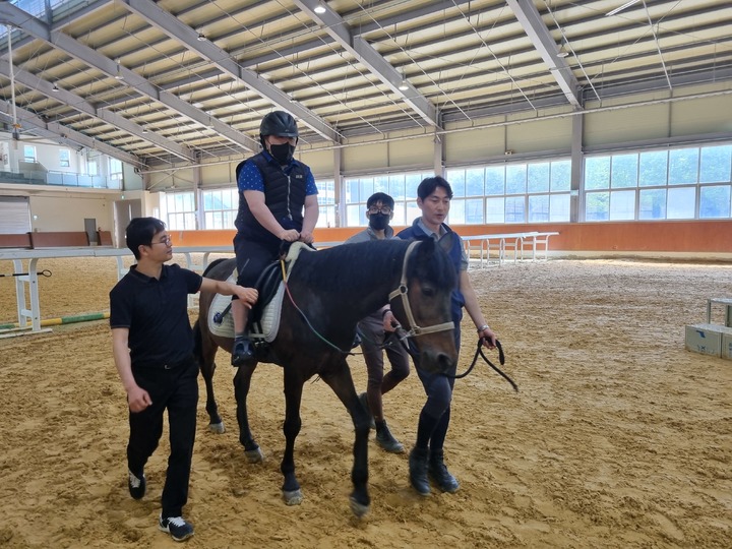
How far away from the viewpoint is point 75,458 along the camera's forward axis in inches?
107

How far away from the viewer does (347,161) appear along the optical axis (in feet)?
76.9

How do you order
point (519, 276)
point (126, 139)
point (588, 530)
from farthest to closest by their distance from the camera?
point (126, 139), point (519, 276), point (588, 530)

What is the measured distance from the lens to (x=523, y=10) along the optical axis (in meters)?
11.9

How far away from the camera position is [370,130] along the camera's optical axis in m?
22.5

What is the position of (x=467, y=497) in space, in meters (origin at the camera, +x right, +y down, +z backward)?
(0.51, 1.12, -2.29)

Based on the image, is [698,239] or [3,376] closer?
[3,376]

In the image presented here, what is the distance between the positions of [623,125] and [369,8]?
410 inches

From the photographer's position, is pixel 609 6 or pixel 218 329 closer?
pixel 218 329

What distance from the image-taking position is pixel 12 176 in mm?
28250

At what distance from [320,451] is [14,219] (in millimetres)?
35358

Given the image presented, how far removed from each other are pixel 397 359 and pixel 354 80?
1724 centimetres

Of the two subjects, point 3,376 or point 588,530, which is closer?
point 588,530

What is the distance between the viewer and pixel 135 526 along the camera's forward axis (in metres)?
2.07

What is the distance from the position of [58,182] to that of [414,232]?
1384 inches

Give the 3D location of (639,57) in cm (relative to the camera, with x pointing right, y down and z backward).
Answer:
(900, -713, -1501)

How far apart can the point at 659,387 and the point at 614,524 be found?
7.05ft

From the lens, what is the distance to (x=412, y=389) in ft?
12.8

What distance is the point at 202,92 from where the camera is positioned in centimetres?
2038

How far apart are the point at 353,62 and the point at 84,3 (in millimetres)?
8907

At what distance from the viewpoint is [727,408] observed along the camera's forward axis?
3311mm

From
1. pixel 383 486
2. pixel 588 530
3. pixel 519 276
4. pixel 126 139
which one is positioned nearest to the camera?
pixel 588 530

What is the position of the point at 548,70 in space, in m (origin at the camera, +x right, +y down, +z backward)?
(6.49, -7.25, -16.25)
